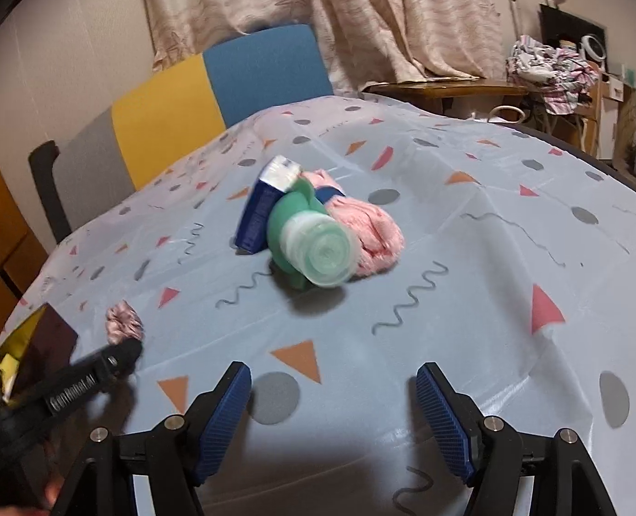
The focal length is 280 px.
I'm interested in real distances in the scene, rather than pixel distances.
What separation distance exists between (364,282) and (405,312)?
3.7cm

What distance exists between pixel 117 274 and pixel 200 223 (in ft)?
0.440

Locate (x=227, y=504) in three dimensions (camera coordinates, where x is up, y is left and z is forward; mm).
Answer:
(-107, 43, 84)

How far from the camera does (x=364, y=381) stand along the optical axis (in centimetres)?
12.4

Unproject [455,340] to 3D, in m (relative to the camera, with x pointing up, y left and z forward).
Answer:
(-0.040, -0.069, 0.125)

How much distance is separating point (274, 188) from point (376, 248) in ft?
0.279

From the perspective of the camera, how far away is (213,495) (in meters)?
0.089

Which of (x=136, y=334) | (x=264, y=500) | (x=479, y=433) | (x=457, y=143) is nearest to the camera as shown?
(x=479, y=433)

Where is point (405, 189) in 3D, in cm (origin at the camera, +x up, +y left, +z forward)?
(6.7, -8.2, 25.4)

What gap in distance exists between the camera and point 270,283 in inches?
8.05

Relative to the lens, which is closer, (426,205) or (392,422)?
(392,422)

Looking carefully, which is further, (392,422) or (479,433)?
(392,422)

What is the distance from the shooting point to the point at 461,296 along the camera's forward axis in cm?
14.5

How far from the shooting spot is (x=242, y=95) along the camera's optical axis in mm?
778

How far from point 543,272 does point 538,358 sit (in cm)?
6.2

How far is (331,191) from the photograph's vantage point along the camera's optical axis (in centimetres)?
21.1

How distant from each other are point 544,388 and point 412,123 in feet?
1.376

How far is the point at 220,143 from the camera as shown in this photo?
2.152 ft

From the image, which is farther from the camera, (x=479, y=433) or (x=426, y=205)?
(x=426, y=205)

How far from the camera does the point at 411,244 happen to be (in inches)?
7.69

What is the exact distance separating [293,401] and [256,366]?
0.035 metres

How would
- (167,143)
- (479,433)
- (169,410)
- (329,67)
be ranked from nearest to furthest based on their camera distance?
(479,433) → (169,410) → (167,143) → (329,67)

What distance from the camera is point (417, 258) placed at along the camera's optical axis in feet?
0.599
